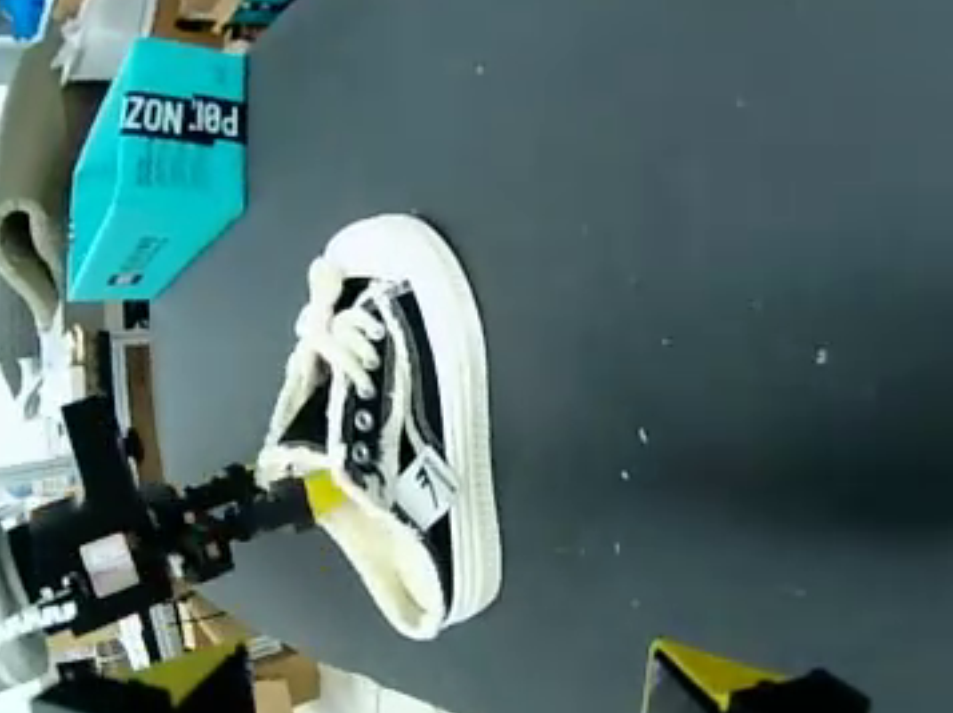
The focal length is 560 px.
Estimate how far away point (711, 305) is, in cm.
23.1
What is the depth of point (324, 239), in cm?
43.6
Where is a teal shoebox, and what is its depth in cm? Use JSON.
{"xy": [158, 174], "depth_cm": 46.2}
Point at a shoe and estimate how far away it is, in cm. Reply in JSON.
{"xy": [385, 393], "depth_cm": 30.3}
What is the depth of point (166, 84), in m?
0.459
